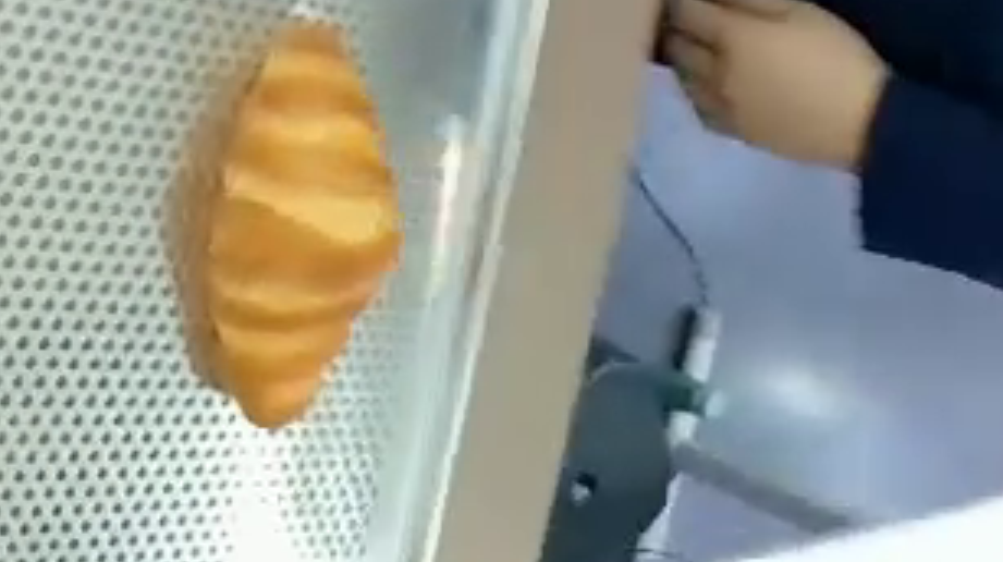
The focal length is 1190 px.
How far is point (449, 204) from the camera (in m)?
0.49
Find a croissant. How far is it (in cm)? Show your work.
Position in the image: (302, 230)
Edge pixels: (282, 425), (326, 25)
Apparent size = sqrt((326 - 282)^2 + (425 - 25)^2) = 402 px
Real size: about 14.4 cm
Distance from the camera = focal length * real size / apparent size = 1190 * 14.4 / 402 = 42.6 cm
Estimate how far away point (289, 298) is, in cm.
40.4
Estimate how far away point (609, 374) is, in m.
1.27
